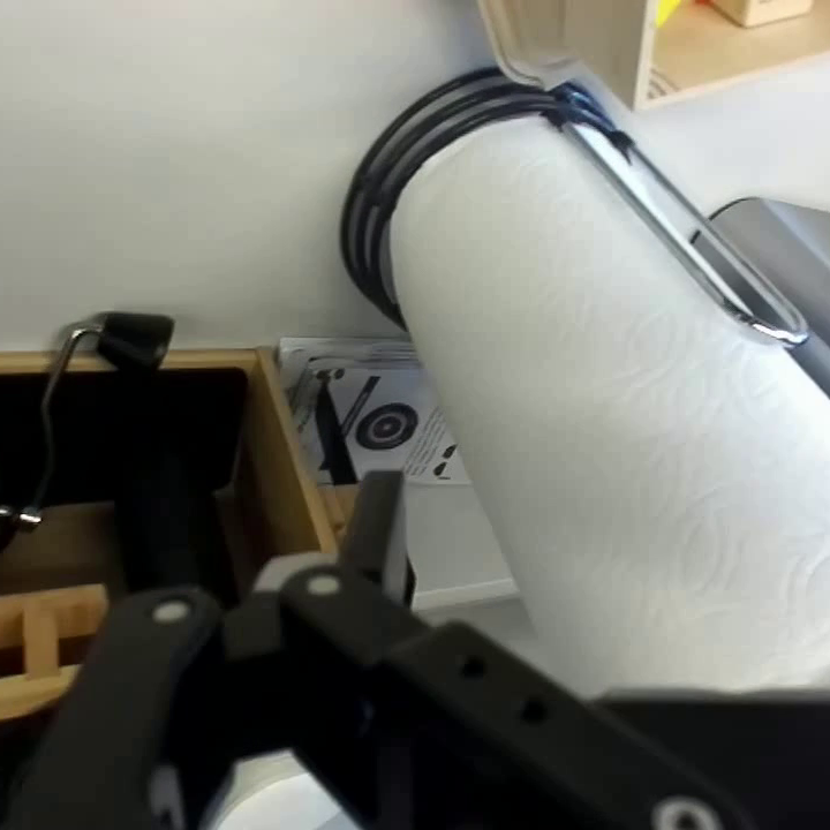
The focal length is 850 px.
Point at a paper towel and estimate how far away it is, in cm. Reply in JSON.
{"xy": [672, 465], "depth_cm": 27.3}
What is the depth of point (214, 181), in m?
0.41
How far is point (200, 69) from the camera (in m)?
0.36
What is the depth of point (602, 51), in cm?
31.2
